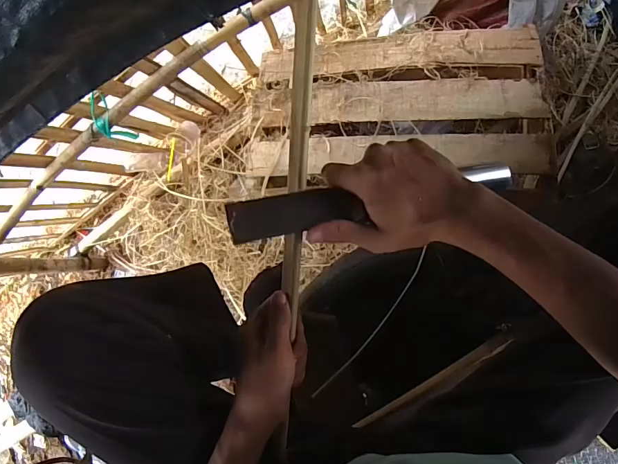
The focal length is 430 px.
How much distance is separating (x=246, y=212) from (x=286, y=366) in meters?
0.133

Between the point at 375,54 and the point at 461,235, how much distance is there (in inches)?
25.21

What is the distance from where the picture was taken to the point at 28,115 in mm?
594

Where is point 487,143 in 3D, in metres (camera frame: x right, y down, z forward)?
(0.327, -0.169, 0.723)

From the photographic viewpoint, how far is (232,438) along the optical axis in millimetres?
325

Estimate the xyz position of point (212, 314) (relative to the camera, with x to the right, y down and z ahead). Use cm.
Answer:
(-12.1, 10.3, 51.6)

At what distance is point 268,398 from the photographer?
338 mm

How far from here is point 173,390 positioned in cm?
35.5

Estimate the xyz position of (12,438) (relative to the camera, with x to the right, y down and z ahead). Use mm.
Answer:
(-1304, 879, 1370)

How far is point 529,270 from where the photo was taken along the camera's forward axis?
0.951 ft

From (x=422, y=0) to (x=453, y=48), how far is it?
0.259m

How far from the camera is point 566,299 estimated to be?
272 mm

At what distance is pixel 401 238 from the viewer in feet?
1.080

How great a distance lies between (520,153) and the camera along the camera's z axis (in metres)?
0.688

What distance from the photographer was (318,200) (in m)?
0.351

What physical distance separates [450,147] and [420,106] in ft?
0.349
